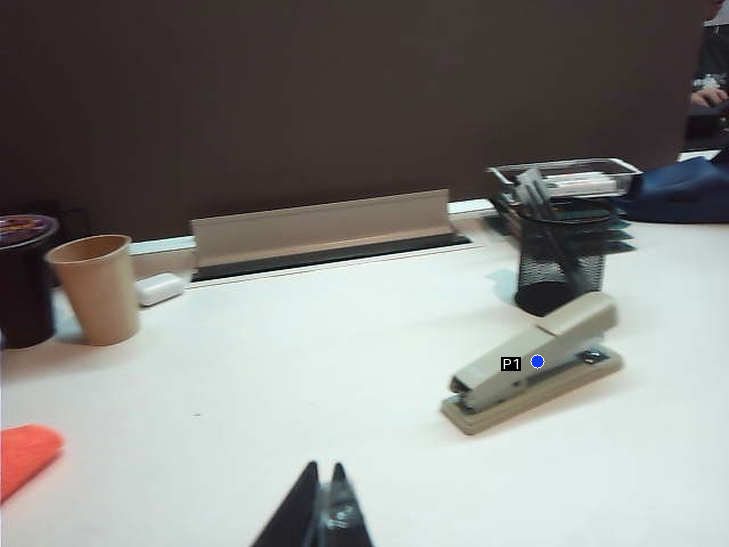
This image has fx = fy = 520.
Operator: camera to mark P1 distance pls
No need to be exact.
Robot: Roughly 380 millimetres
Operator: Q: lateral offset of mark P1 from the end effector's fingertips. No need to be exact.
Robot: 127 millimetres right
